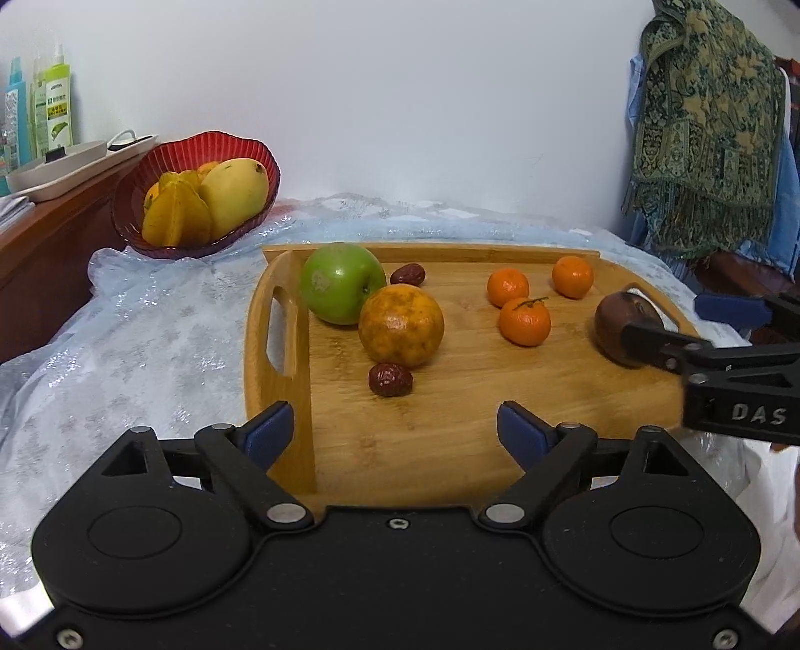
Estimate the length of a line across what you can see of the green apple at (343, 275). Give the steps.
True span: about 5.7 cm
Edge pixels: (315, 315), (364, 248)
Span in the image = sqrt((364 - 315)^2 + (315 - 248)^2) = 83 px
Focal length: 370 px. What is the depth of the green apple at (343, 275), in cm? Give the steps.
Distance from the camera = focal length * true span / span in the image = 370 * 5.7 / 83 = 25.4 cm
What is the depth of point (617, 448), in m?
0.083
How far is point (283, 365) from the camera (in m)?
0.227
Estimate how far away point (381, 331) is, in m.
0.215
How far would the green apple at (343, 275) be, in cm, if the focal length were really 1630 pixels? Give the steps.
Distance from the camera = focal length * true span / span in the image = 1630 * 5.7 / 83 = 111.9 cm
